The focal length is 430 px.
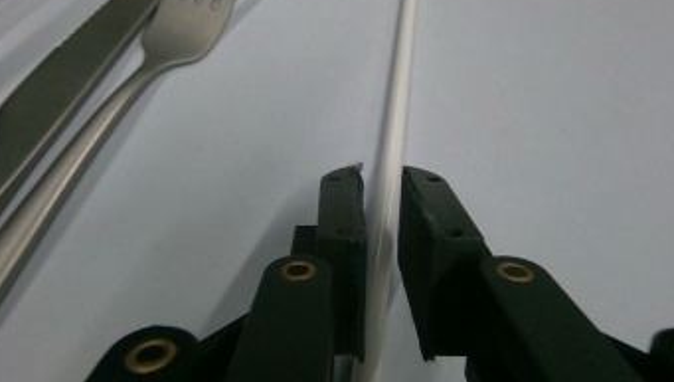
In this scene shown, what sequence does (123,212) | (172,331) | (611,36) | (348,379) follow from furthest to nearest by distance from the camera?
(611,36), (123,212), (348,379), (172,331)

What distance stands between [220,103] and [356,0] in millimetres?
66

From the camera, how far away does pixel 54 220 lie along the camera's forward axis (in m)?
0.113

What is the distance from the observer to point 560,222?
0.128m

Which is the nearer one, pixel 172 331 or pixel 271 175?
pixel 172 331

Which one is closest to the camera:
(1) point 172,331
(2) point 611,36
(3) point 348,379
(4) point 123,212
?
(1) point 172,331

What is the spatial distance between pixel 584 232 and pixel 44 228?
0.151 meters

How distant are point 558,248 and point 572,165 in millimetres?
30

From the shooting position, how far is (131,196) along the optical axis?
0.387 feet

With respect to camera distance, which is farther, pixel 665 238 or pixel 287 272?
pixel 665 238

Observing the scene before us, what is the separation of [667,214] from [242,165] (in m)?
0.133

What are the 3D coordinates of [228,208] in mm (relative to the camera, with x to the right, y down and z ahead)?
(-30, 5, 119)

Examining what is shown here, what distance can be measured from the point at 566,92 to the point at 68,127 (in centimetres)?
16.1

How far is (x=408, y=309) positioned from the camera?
0.311 feet

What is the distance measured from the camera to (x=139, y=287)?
108 millimetres

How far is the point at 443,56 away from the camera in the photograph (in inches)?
5.90

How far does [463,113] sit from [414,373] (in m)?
0.081

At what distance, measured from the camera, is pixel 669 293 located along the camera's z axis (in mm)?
122

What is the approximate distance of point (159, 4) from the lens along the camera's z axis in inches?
5.72

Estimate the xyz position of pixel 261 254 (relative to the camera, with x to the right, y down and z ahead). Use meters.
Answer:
(-0.020, 0.017, 0.115)

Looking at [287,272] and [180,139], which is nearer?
[287,272]

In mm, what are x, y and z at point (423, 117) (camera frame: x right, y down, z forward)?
(28, -24, 138)

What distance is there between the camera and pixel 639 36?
0.540ft
